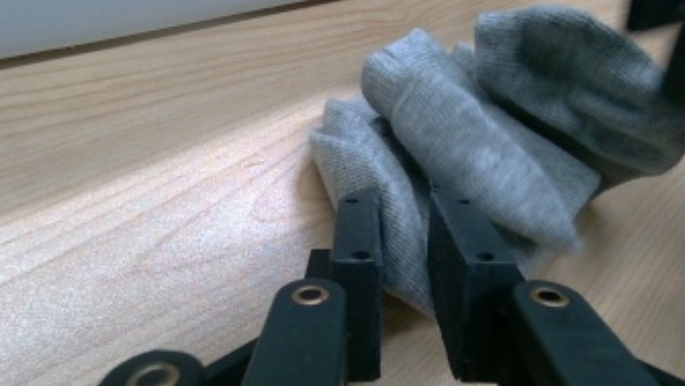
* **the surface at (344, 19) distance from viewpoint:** 0.184 meters.
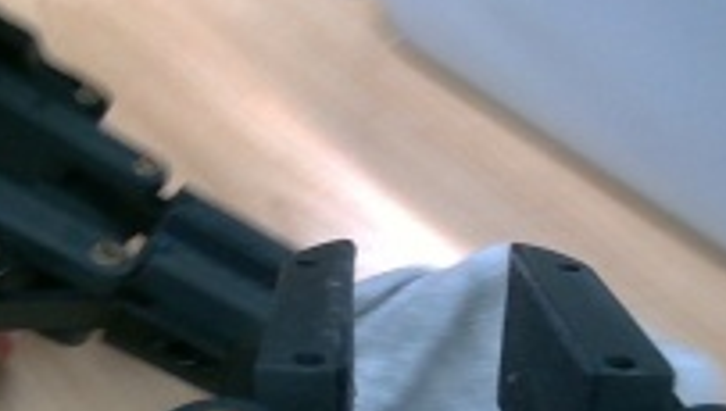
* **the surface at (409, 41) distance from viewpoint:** 0.251 meters.
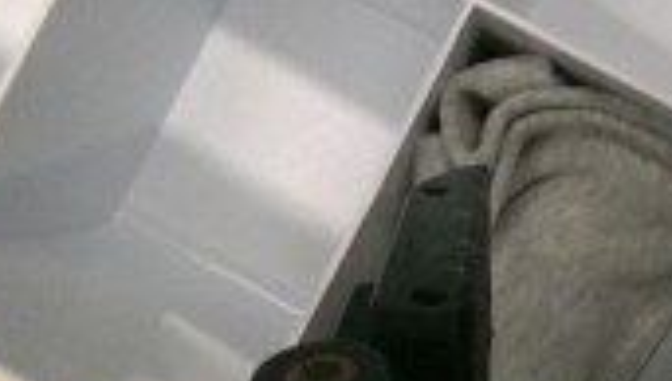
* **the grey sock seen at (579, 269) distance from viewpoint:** 0.150 meters.
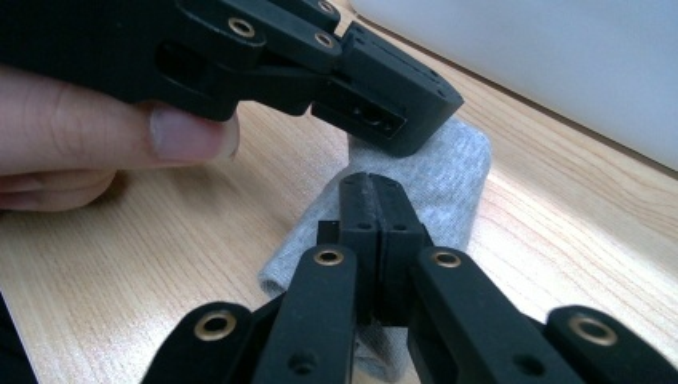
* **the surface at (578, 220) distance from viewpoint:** 0.130 meters.
